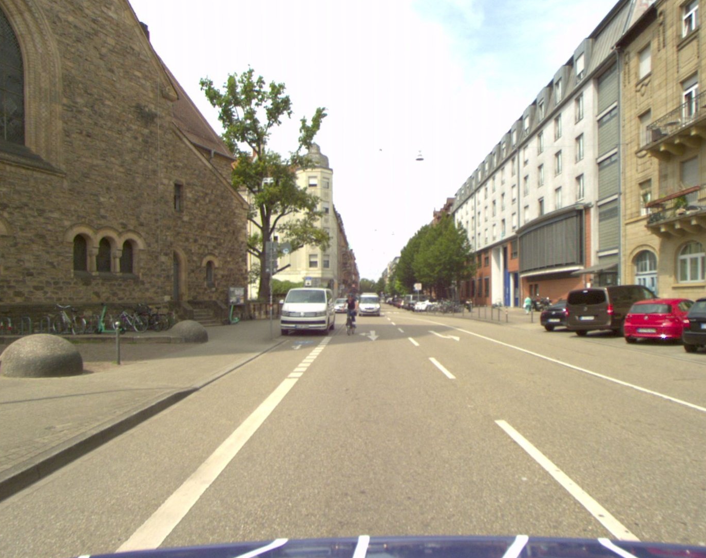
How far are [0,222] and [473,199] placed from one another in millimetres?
58306

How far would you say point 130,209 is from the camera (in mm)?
19920

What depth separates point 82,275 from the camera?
1806cm

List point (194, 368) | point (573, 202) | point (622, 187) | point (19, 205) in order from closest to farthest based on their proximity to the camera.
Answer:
point (194, 368)
point (19, 205)
point (622, 187)
point (573, 202)

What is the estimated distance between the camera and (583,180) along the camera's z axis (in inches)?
1259

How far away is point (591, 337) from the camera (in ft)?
59.2

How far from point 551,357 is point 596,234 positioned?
20.5 metres

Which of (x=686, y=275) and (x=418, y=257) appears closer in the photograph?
(x=686, y=275)

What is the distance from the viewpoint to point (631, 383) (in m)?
8.84

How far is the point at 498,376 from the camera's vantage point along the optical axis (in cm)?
942

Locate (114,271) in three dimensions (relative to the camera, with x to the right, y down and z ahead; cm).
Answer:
(-969, -27, 1938)

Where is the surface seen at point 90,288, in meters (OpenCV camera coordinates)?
(-9.98, 0.39, 18.11)

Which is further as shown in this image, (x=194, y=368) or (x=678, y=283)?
(x=678, y=283)

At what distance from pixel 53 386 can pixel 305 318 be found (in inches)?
409

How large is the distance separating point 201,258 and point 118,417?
1921 centimetres

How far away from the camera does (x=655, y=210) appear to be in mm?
23508

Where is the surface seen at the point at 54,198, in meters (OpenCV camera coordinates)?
(-10.57, -2.78, 17.05)

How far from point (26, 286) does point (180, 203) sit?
920 cm

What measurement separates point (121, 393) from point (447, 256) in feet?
168

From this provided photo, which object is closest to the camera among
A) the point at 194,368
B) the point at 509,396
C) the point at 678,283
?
the point at 509,396

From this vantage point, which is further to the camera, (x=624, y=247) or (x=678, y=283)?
(x=624, y=247)

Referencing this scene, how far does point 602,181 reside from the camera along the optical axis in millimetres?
29641

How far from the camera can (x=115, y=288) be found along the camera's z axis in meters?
19.0
